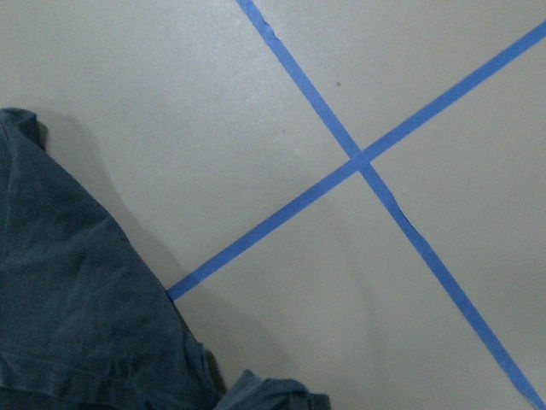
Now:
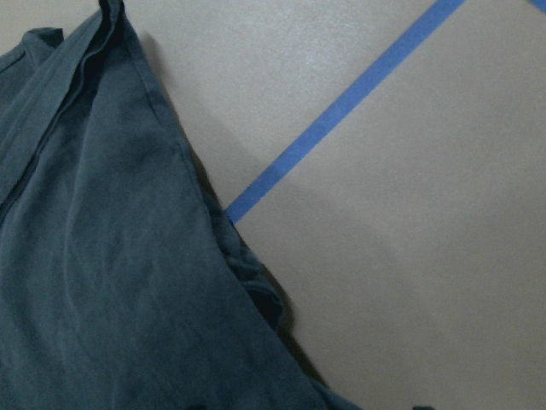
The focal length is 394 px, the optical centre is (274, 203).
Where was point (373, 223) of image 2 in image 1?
[268, 313]
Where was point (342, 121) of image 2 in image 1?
[257, 242]
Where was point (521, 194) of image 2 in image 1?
[354, 308]
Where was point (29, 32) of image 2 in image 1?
[4, 110]
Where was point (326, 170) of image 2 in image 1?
[243, 273]
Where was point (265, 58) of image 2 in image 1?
[210, 184]
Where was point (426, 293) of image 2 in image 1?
[294, 361]
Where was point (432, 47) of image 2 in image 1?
[319, 206]
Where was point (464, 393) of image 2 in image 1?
out of view
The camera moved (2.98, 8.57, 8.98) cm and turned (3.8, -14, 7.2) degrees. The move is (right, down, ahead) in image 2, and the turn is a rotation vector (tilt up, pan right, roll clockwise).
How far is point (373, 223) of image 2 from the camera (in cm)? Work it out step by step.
In image 1: (268, 313)
Lens distortion: small
Corrected for the turn = (268, 313) rotated by (-3.8, 14, -7.2) degrees = (383, 339)
Disparity in y = 339 − 223 = 116 px
Pixels from centre = 339 − 203 = 136 px
Depth = (focal length × move down − pixels from centre × move ahead) / disparity = (394 × 8.57 − 136 × 8.98) / 116 = (3376.58 − 1221.28) / 116 = 2155.3 / 116 = 18.6 cm
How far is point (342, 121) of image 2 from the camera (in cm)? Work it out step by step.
In image 1: (257, 242)
Lens distortion: small
Corrected for the turn = (257, 242) rotated by (-3.8, 14, -7.2) degrees = (361, 265)
Disparity in y = 265 − 121 = 144 px
Pixels from centre = 265 − 203 = 62 px
Depth = (focal length × move down − pixels from centre × move ahead) / disparity = (394 × 8.57 − 62 × 8.98) / 144 = (3376.58 − 556.76) / 144 = 2819.82 / 144 = 19.6 cm
